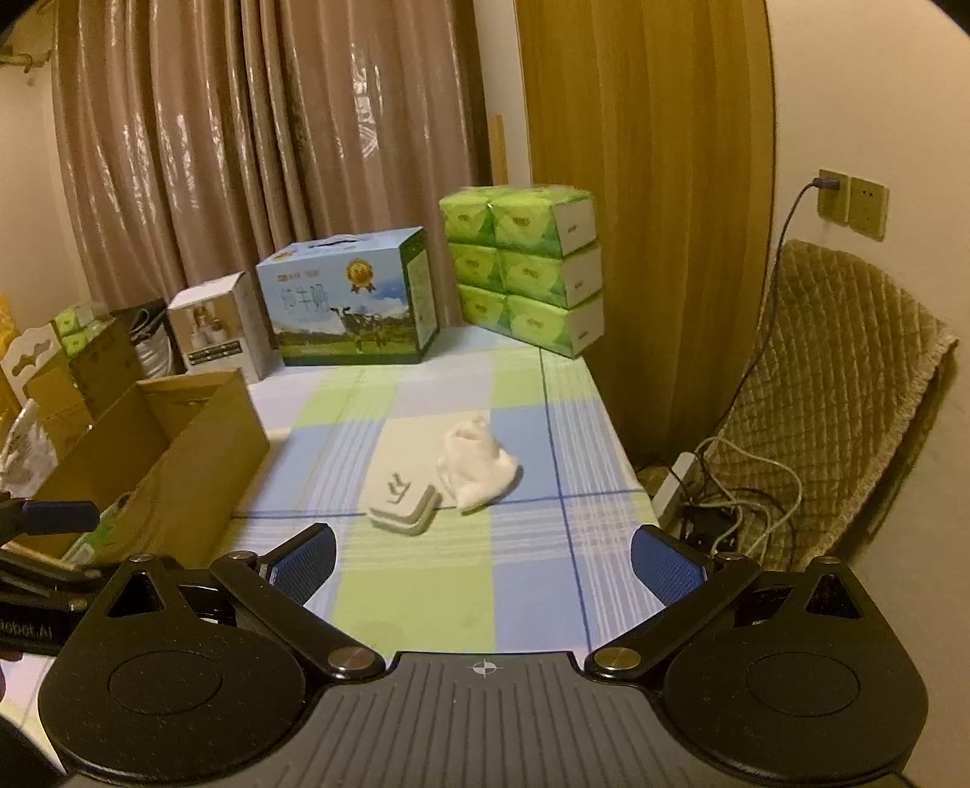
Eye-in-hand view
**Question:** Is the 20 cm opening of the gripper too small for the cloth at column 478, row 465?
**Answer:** no

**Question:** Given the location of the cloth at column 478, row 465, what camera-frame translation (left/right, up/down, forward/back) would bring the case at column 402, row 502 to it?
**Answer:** 7.7 cm right / 3.5 cm up / 2.8 cm forward

